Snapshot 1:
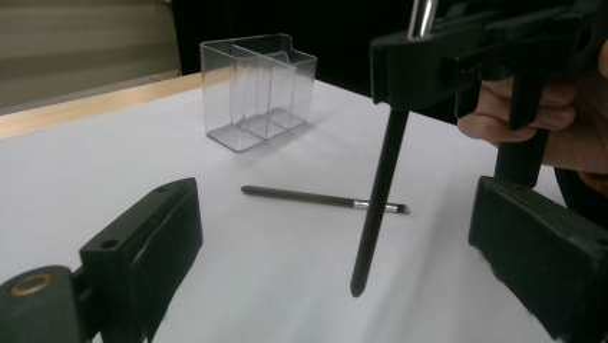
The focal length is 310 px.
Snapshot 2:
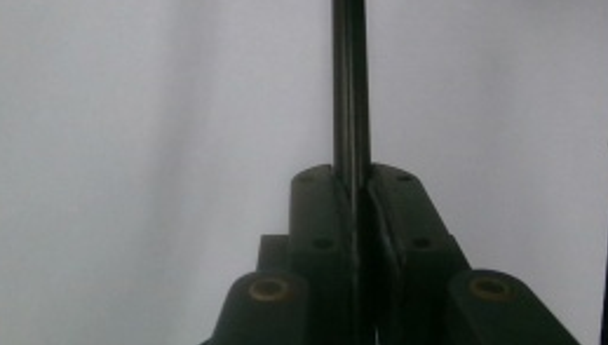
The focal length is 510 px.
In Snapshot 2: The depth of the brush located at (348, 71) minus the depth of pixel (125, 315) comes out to -0.045 m.
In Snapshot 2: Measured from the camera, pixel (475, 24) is 0.192 m away.
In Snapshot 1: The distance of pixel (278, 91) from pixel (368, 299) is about 0.227 m.
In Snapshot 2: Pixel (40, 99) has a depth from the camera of 0.154 m.
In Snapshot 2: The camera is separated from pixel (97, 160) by 0.152 m.
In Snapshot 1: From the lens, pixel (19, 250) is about 0.199 m away.
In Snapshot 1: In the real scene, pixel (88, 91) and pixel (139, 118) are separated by 1.272 m, point to point.
